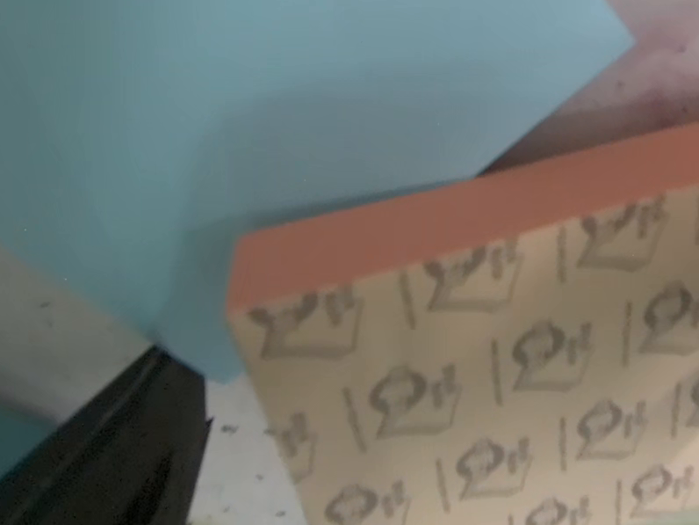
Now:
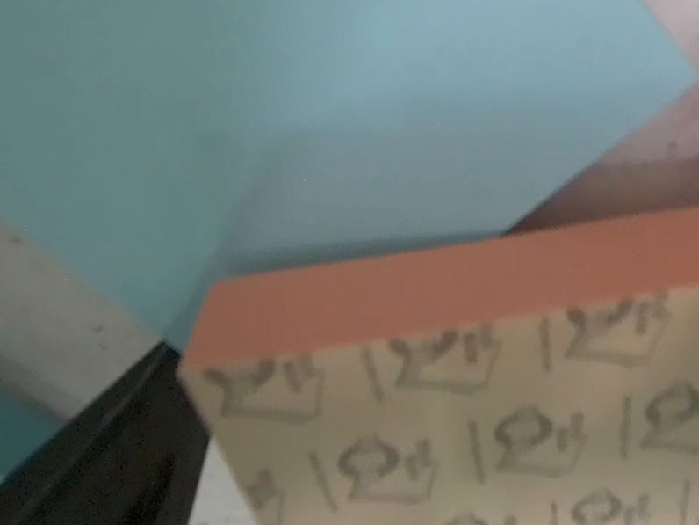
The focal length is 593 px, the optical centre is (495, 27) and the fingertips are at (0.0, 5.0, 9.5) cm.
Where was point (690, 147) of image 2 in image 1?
[636, 85]
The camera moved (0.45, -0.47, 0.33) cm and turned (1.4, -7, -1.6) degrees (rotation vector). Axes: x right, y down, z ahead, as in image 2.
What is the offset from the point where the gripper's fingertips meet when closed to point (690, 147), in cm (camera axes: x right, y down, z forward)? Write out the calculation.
Same point in image 1: (636, 85)
Lens distortion: small, but non-square pixels can throw off triangulation
Depth ~ 8.4 cm
Right of the camera = (x - centre x) * depth / focal length = (690 - 495) * 8.4 / 593 = 2.8 cm
Down from the camera = (y - centre y) * depth / focal length = (147 - 27) * 8.4 / 593 = 1.7 cm
Offset = (right, down, depth) - fingertips = (2.8, 1.7, 8.4) - (0.0, 5.0, 9.5) = (2.8, -3.3, -1.1) cm
Would closing now pinch that exact spot? no
